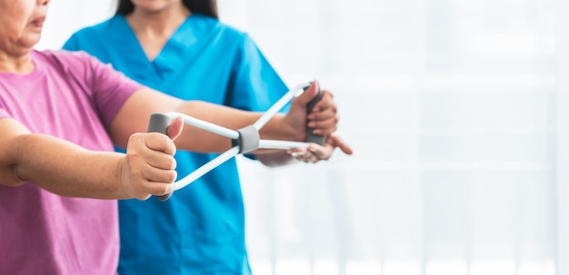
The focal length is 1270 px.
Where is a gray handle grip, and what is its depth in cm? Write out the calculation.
Location: (161, 128)
Opposite edges: (157, 112), (164, 200)
Size in pixels = sqrt((164 - 157)^2 + (200 - 112)^2) = 88 px
Physical size ≈ 13.5 cm
Depth = focal length * physical size / size in pixels = 1270 * 13.5 / 88 = 194.8 cm
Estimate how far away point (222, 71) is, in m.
2.885
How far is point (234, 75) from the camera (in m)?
2.910
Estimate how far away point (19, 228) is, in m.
2.190
